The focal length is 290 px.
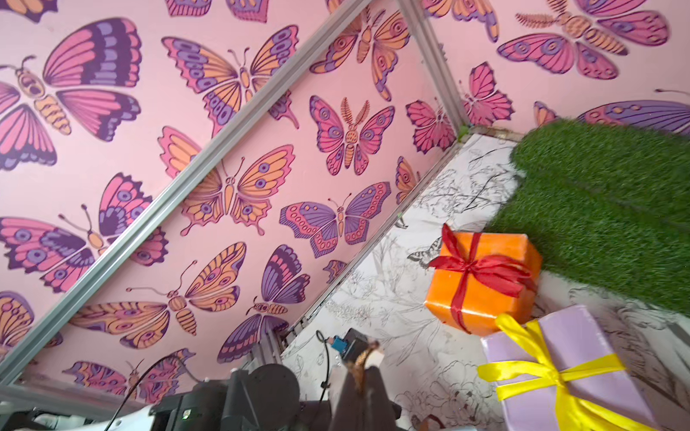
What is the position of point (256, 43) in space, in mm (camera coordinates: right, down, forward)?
(-160, -294, 546)

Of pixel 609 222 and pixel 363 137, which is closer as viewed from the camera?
pixel 609 222

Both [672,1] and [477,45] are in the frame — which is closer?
[672,1]

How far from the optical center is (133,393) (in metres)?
0.68

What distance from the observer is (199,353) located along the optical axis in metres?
0.72

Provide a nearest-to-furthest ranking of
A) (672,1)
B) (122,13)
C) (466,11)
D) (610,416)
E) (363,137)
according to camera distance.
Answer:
(610,416) < (672,1) < (122,13) < (466,11) < (363,137)

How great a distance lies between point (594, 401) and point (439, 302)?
0.20 meters

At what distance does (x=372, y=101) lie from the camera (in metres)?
0.67

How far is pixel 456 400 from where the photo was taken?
422 millimetres

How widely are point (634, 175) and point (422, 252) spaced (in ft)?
1.17

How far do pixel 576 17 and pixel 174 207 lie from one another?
28.25 inches

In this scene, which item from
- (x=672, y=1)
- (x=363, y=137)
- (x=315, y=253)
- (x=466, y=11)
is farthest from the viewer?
(x=315, y=253)

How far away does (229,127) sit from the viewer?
1.796ft

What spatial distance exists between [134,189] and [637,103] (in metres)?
0.84

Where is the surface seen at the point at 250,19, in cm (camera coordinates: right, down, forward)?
(-16.6, -32.5, 53.0)

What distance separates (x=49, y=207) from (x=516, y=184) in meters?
0.83

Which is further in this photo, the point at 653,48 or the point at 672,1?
the point at 653,48

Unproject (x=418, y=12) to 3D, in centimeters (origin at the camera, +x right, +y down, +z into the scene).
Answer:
(16.0, -40.8, 62.3)

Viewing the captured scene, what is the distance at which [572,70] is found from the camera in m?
0.46

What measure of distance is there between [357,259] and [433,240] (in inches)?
8.81

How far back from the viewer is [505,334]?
0.36m

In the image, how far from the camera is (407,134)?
2.450 feet

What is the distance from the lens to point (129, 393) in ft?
2.15
